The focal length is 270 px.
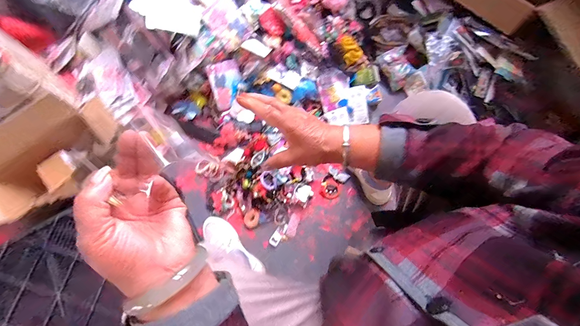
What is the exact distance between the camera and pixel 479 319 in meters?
0.18

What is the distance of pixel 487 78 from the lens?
78.9 cm

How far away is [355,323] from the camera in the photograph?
0.830 feet

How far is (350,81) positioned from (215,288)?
2.666 feet

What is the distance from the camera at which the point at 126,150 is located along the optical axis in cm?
23.3

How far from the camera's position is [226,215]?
0.86 m

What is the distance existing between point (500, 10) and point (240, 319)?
1.09m

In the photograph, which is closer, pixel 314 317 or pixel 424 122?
pixel 424 122

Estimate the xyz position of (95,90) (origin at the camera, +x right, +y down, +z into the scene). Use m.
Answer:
(-0.667, -0.249, 0.923)

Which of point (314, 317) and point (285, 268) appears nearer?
point (314, 317)

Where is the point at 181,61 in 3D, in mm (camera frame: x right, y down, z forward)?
(-342, -319, 845)

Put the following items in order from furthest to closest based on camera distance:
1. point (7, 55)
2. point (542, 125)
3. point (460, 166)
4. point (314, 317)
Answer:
point (542, 125)
point (7, 55)
point (314, 317)
point (460, 166)

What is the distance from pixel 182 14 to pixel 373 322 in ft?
3.00

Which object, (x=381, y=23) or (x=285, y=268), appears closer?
(x=285, y=268)

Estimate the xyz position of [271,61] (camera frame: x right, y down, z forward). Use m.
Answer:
(-0.062, -0.329, 0.875)

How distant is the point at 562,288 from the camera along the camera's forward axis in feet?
0.55

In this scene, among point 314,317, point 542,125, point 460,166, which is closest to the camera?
point 460,166

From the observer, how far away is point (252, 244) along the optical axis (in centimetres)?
84.8

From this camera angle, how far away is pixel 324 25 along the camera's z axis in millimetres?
961

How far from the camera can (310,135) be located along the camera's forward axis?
1.136 feet

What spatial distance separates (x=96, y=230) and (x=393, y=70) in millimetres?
963

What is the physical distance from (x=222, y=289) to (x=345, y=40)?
86.6 centimetres

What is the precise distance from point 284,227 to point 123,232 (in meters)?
0.65
